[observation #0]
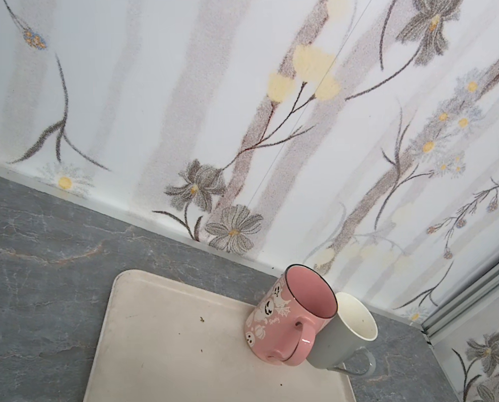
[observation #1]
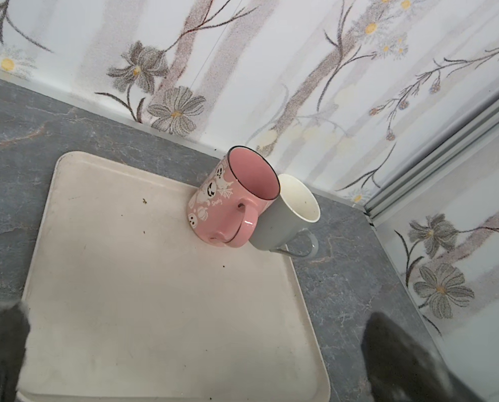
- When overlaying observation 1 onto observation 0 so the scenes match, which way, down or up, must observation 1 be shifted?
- down
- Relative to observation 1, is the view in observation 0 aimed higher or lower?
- higher
